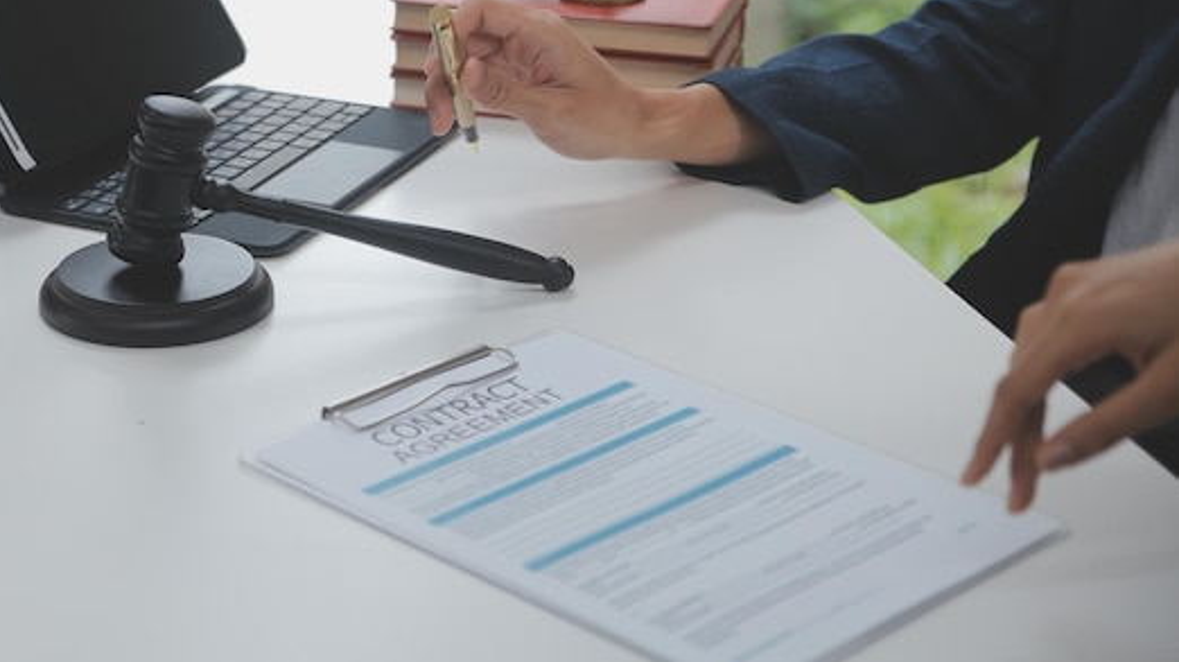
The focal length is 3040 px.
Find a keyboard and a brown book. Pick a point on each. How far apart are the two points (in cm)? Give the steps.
Keyboard: at (247, 143), depth ≈ 189.9 cm
Brown book: at (601, 25), depth ≈ 193.3 cm
Difference across the image ≈ 23.5 cm
Depth difference = 193.3 - 189.9 = 3.4 cm
Total distance = √(difference across the image² + depth difference²) = √(23.5² + 3.4²) = 23.7 cm
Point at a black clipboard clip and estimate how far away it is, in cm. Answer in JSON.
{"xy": [391, 389], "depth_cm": 159.3}
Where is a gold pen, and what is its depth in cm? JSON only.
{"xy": [452, 71], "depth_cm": 178.9}
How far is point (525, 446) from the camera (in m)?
1.543
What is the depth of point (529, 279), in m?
1.710
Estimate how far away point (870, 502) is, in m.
1.495
